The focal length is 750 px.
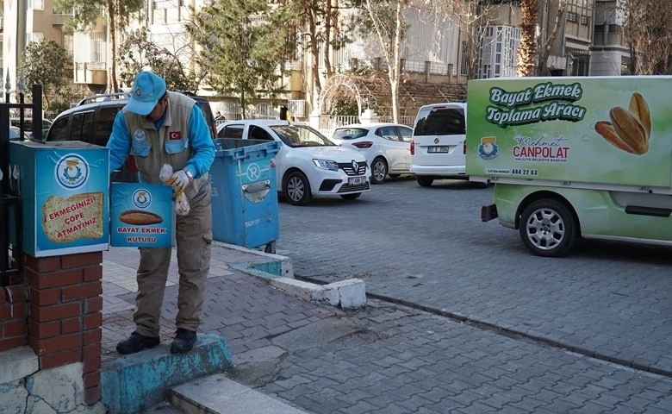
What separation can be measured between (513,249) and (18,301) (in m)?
7.31

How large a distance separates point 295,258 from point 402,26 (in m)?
18.1

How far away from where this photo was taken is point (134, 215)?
4.46 metres

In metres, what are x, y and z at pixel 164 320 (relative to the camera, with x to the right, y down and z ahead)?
(-1.34, 0.89, 5.87)

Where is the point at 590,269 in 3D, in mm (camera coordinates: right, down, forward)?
(3028, 743, 8906)

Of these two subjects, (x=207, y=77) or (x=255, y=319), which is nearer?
(x=255, y=319)

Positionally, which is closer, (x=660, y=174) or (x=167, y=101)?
(x=167, y=101)

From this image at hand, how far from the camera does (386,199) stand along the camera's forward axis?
16.0 m

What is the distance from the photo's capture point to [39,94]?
4.22 meters

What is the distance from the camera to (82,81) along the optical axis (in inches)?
1686

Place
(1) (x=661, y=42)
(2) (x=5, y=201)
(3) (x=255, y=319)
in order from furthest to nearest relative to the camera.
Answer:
1. (1) (x=661, y=42)
2. (3) (x=255, y=319)
3. (2) (x=5, y=201)

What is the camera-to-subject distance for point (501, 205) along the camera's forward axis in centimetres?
991

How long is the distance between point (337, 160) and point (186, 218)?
1014 centimetres

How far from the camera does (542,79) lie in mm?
9375

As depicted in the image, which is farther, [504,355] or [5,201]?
[504,355]

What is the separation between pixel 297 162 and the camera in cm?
1481

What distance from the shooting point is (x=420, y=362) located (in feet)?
18.2

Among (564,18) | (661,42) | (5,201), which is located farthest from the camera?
(564,18)

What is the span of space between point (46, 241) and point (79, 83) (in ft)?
138

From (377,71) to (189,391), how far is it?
25.4 metres

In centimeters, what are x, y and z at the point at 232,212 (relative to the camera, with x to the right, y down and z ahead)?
(-120, 6, 868)

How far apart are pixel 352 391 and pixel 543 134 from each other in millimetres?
5523

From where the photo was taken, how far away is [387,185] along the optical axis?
19.0m
